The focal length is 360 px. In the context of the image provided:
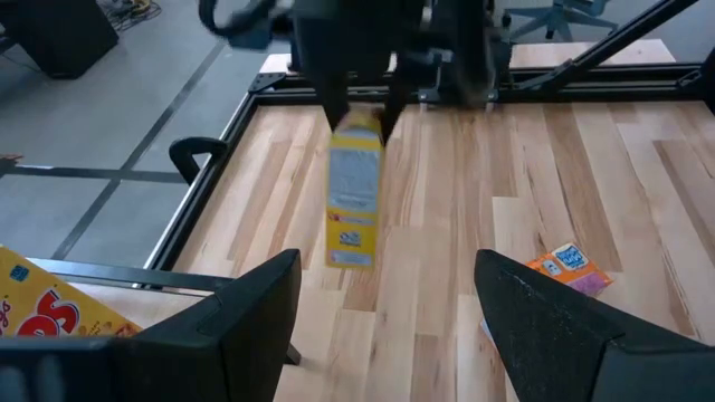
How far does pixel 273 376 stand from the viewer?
8.3 centimetres

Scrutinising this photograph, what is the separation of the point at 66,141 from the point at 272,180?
2.50 metres

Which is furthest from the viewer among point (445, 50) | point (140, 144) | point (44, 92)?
point (44, 92)

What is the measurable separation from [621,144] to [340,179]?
1.528 ft

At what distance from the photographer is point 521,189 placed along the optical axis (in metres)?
0.48

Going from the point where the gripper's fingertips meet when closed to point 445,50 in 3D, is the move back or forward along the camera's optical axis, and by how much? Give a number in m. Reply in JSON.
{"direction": "forward", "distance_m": 0.122}

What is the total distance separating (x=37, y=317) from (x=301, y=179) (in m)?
0.39

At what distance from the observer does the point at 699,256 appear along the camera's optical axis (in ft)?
1.29

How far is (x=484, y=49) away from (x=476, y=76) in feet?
0.05

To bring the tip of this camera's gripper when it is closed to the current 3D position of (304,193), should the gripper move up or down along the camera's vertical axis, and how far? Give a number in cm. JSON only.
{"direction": "up", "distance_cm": 3.4}

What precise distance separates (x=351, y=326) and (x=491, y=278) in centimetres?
32.4

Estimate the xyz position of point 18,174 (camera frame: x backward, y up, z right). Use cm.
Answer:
(-213.3, 17.5, -203.3)

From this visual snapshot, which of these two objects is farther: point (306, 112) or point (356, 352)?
point (306, 112)

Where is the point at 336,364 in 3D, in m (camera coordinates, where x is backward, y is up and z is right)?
(-0.373, -0.166, -0.024)

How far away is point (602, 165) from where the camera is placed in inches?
19.28

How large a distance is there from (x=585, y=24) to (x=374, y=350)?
7.899ft

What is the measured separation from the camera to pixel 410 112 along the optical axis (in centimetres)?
61.7

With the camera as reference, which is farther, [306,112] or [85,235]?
[85,235]

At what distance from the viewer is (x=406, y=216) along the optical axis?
48.1cm

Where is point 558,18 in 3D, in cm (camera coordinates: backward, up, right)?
(-209.4, 108.7, 115.9)

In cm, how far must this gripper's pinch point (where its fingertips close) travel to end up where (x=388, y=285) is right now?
32.2

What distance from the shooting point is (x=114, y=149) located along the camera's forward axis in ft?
7.12

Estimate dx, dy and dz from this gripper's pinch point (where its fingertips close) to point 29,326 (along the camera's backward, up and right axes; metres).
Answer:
(-0.068, -0.042, -0.174)

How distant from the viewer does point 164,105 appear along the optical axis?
7.928 ft

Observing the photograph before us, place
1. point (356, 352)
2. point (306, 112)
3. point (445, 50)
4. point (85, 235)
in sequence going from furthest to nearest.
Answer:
1. point (85, 235)
2. point (306, 112)
3. point (356, 352)
4. point (445, 50)

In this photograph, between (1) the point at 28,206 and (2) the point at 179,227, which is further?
(1) the point at 28,206

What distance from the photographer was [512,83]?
592 mm
